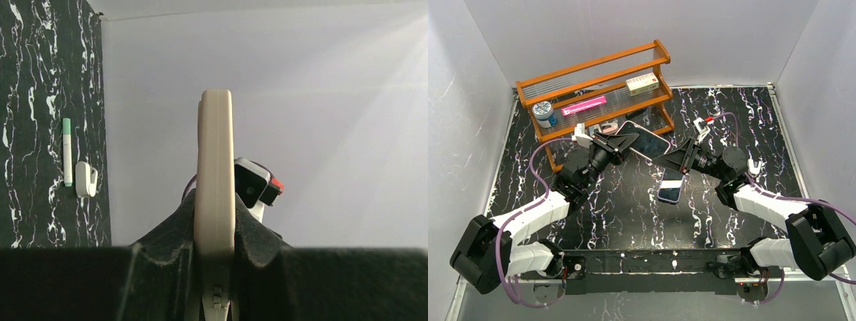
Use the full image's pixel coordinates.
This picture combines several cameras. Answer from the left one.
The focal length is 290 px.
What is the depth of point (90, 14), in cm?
68.1
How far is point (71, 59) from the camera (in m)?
0.570
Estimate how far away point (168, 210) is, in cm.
75.1
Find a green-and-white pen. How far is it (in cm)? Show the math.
Location: (67, 150)
Edges: (65, 117), (68, 186)
Size in pixels = sqrt((68 - 65)^2 + (186 - 117)^2) = 69 px
Actual size ≈ 12.4 cm
Depth = focal length * actual size / size in pixels = 290 * 12.4 / 69 = 52.1 cm
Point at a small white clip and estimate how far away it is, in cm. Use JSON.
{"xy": [85, 179], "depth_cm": 54.3}
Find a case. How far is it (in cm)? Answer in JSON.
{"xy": [214, 147], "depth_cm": 10.3}
